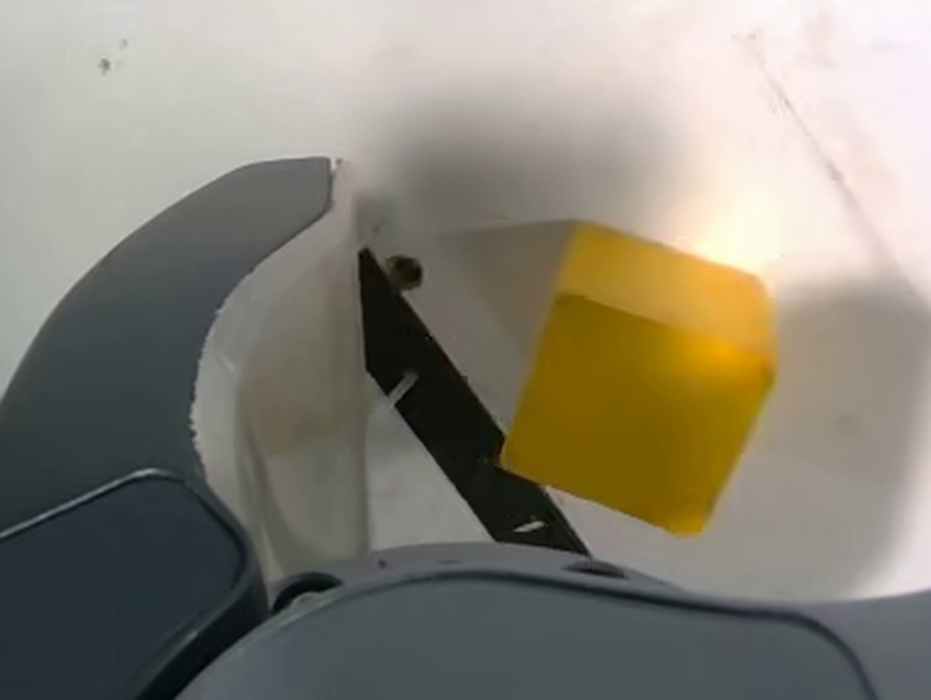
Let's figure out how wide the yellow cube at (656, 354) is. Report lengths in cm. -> approx. 4.0 cm
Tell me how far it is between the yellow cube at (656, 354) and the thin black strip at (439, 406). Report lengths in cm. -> approx. 7.5 cm
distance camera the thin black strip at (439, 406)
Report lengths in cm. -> approx. 23.5 cm
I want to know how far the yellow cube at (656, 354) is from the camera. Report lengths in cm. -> approx. 17.1 cm
